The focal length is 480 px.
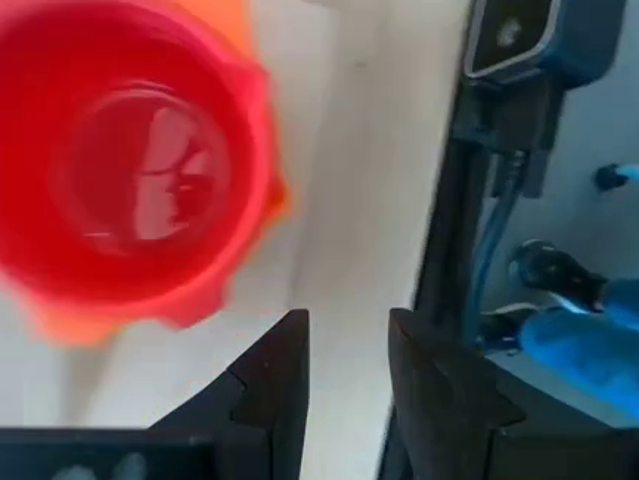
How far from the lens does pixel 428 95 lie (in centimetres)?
19.4

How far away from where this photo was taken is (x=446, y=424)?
0.07m

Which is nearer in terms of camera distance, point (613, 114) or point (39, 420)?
point (39, 420)

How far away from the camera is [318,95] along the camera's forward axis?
184 millimetres

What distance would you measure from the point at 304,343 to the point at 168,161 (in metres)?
0.09

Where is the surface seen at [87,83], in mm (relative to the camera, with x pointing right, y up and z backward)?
(-69, 47, -141)

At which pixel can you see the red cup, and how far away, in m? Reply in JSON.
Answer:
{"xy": [108, 179], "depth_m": 0.152}

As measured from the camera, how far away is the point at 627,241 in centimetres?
117.3

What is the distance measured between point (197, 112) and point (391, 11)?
9.0 centimetres

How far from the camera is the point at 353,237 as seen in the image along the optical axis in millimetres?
190

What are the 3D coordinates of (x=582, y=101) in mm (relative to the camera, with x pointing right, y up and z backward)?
(612, 323, -1126)

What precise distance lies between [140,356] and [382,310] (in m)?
0.10

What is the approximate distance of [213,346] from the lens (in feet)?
0.59

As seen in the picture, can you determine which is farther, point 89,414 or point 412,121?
point 412,121

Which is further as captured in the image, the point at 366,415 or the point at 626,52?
the point at 626,52

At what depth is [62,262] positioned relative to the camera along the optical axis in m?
0.13

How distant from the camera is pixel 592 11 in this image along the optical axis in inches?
5.75

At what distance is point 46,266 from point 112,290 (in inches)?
0.75
